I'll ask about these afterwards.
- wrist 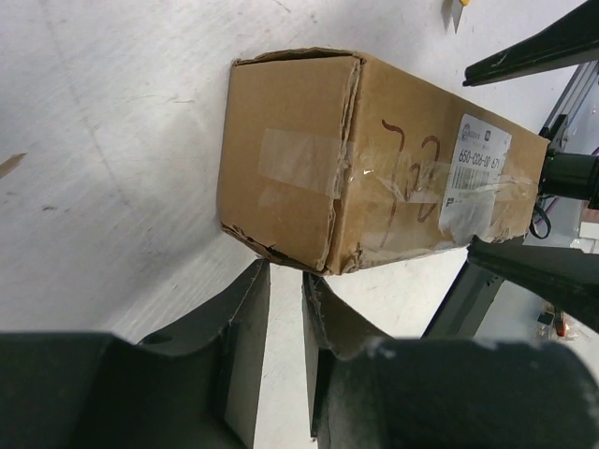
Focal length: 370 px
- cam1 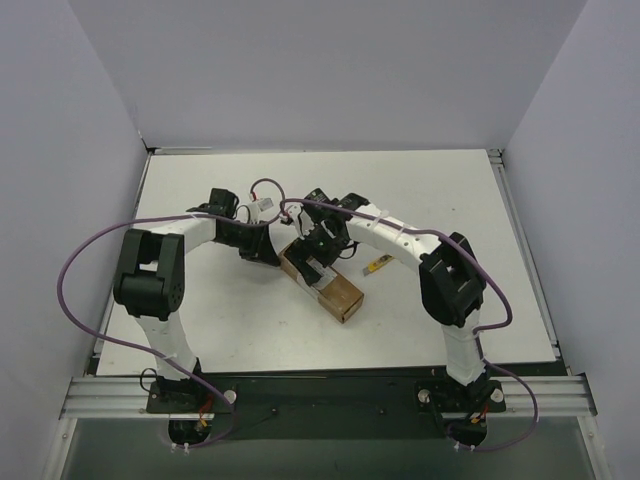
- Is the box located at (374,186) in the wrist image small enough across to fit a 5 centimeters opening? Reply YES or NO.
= NO.
